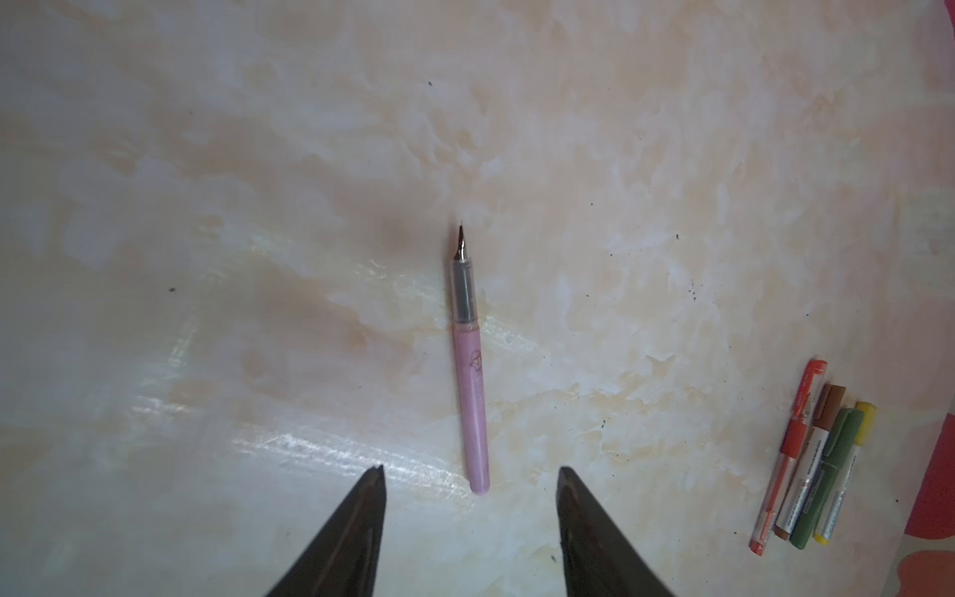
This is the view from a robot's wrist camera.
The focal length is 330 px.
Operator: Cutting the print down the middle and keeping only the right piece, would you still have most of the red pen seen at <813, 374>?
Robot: yes
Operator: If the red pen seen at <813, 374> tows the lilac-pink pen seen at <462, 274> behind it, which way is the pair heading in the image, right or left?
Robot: right
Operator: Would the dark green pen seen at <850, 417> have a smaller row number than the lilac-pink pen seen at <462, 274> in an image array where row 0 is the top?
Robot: no
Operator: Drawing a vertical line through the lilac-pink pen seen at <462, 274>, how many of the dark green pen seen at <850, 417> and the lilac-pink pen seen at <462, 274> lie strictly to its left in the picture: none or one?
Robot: none
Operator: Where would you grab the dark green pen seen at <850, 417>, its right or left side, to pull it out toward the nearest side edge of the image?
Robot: right
